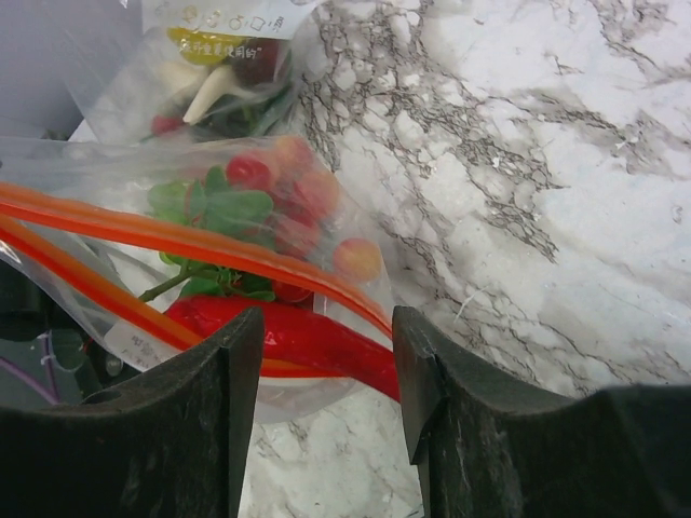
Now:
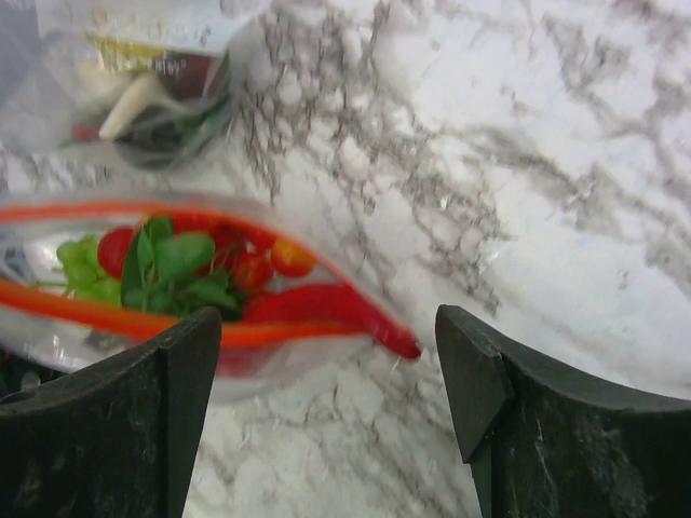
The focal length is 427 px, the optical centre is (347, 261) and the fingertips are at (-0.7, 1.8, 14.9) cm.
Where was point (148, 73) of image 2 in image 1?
[225, 65]
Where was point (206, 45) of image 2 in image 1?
[279, 31]
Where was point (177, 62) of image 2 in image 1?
[254, 47]
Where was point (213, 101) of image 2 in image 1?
[278, 89]
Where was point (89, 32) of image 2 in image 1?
[180, 27]
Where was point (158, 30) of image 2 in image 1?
[238, 22]
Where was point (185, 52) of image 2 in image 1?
[262, 36]
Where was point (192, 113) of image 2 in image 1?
[259, 101]
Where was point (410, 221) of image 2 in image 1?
[465, 181]
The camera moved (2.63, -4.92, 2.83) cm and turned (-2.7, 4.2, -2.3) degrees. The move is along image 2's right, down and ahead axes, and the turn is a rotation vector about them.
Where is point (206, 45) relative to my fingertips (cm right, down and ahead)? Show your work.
In image 1: (279, 31)
Lens distortion: small
With the camera's turn undone = (279, 31) rotated by (2.7, -4.2, 2.3) degrees = (254, -2)
Parallax in x = 254 - 206 = 48 px
Pixels from centre = 254 - 347 = -93 px
Depth = (focal length × move right - pixels from centre × move ahead) / parallax = (427 × 2.63 - (-93) × 2.83) / 48 = (1123.01 - (-263.19)) / 48 = 1386.2 / 48 = 28.9 cm
Right of the camera ≈ -9.6 cm
Down from the camera ≈ -14.8 cm
Offset = (right, down, depth) - fingertips = (-9.6, -14.8, 28.9) - (-0.7, 1.8, 14.9) = (-8.9, -16.6, 14.0) cm
If I closed now, would that point be between the fingertips? no
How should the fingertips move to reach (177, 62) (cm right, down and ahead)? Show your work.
In image 1: (254, 47)
Lens distortion: small
With the camera's turn undone = (254, 47) rotated by (2.7, -4.2, 2.3) degrees = (227, 12)
Parallax in x = 227 - 177 = 50 px
Pixels from centre = 227 - 347 = -120 px
Depth = (focal length × move right - pixels from centre × move ahead) / parallax = (427 × 2.63 - (-120) × 2.83) / 50 = (1123.01 - (-339.6)) / 50 = 1462.61 / 50 = 29.3 cm
Right of the camera ≈ -11.8 cm
Down from the camera ≈ -13.8 cm
Offset = (right, down, depth) - fingertips = (-11.8, -13.8, 29.3) - (-0.7, 1.8, 14.9) = (-11.1, -15.6, 14.4) cm
If I closed now, would that point be between the fingertips? no
